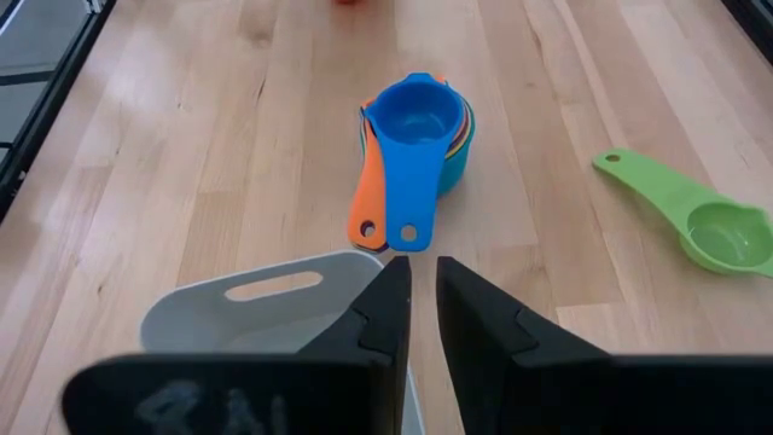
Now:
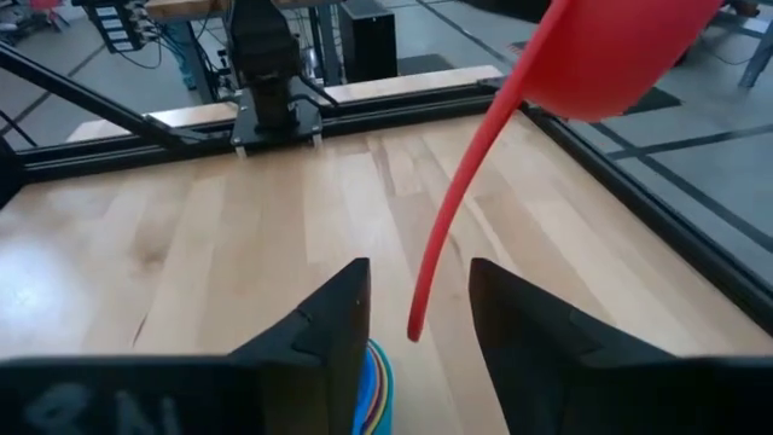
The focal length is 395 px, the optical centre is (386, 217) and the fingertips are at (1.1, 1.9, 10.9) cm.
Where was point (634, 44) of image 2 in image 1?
out of view
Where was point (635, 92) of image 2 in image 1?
out of view
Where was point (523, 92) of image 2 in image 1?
out of view
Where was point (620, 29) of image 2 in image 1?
out of view
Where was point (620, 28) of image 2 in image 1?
out of view
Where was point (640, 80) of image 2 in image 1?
out of view
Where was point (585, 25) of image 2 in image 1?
out of view
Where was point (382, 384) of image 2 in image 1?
[467, 121]
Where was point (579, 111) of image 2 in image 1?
out of view
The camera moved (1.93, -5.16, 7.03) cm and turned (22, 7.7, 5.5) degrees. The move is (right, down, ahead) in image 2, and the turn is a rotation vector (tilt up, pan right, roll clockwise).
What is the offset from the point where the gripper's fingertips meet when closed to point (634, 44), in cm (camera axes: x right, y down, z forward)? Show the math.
In image 1: out of view, so can't triangulate
Estimated depth ~ 9.1 cm
Right of the camera = (x - centre x) * depth / focal length = (634 - 386) * 9.1 / 395 = 5.7 cm
Down from the camera = (y - centre y) * depth / focal length = (44 - 217) * 9.1 / 395 = -4.0 cm
From the fingertips = (right, down, depth) - fingertips = (5.7, -4.0, 9.1) - (1.1, 1.9, 10.9) = (4.6, -5.9, -1.8) cm
If I closed now, would that point be between the fingertips? no
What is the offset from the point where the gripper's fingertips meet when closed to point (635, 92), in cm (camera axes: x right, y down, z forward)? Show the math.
In image 1: out of view, so can't triangulate
Estimated depth ~ 10.0 cm
Right of the camera = (x - centre x) * depth / focal length = (635 - 386) * 10.0 / 395 = 6.3 cm
Down from the camera = (y - centre y) * depth / focal length = (92 - 217) * 10.0 / 395 = -3.2 cm
From the fingertips = (right, down, depth) - fingertips = (6.3, -3.2, 10.0) - (1.1, 1.9, 10.9) = (5.2, -5.1, -0.9) cm
If I closed now, would that point be between the fingertips? no
